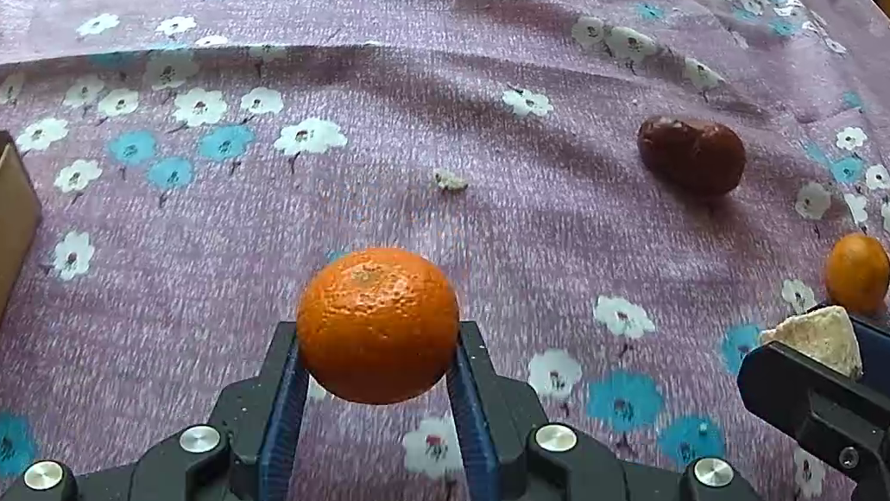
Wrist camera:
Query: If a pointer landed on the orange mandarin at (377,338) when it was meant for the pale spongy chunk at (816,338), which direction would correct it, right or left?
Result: right
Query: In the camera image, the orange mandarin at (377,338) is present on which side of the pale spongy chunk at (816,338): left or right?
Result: left
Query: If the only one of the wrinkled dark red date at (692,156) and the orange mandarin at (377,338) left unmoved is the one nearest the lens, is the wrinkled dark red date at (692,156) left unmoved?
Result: no
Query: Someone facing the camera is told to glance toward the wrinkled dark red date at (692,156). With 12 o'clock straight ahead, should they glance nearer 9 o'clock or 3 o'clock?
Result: 9 o'clock
